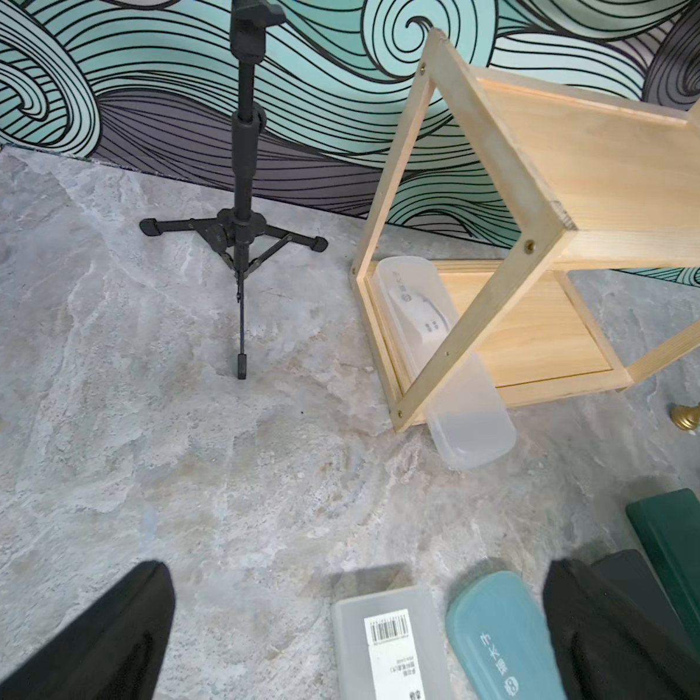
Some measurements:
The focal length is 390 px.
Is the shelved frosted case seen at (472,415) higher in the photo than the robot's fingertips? yes
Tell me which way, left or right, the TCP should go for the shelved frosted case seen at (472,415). right
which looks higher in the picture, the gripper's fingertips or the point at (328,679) the gripper's fingertips
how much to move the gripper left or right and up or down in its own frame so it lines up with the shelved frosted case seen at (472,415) right 10.0 cm, down 11.1 cm
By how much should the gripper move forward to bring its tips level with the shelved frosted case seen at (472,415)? 22.5 cm
